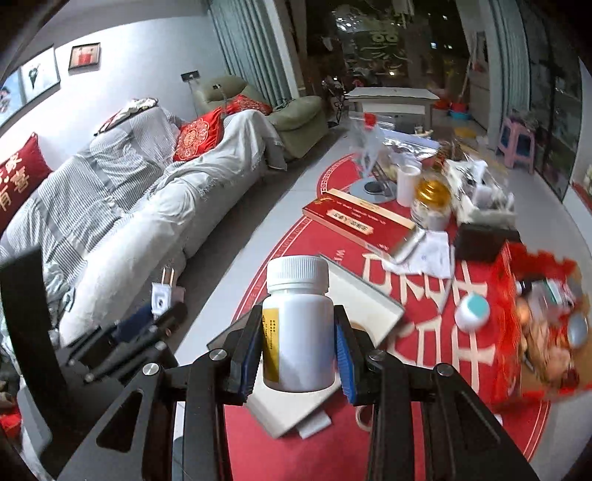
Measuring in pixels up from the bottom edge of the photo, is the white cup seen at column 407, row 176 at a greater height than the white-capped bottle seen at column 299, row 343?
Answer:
Yes.
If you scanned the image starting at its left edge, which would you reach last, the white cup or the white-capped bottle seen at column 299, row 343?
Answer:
The white cup.
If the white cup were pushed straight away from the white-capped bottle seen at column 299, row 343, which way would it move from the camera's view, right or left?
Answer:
Right.
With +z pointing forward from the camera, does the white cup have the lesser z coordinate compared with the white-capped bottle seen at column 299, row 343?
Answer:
No.
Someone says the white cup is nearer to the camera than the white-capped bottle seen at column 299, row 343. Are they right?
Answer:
No.
